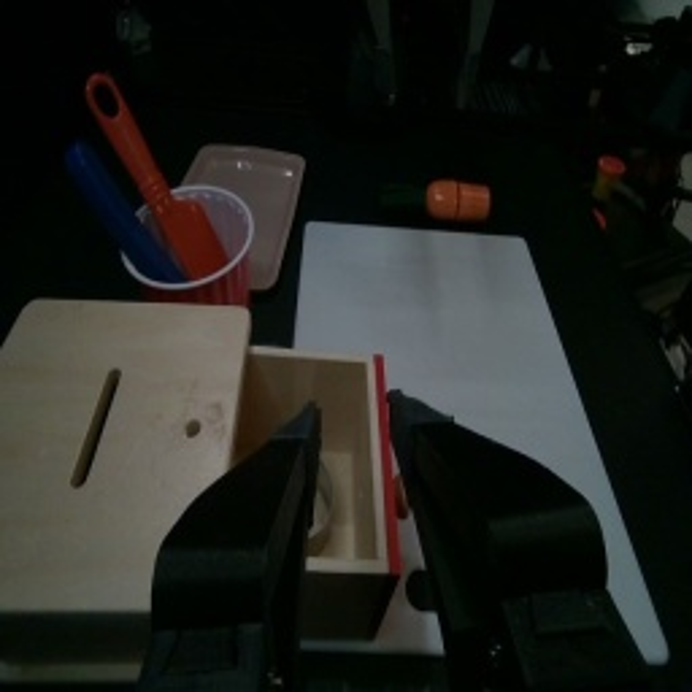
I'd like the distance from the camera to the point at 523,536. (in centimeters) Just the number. 7.2
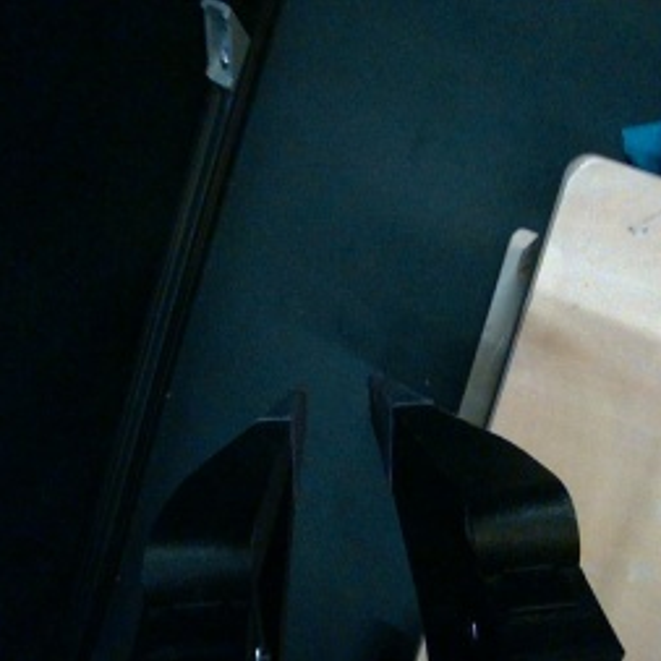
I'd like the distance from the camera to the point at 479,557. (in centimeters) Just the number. 7.1
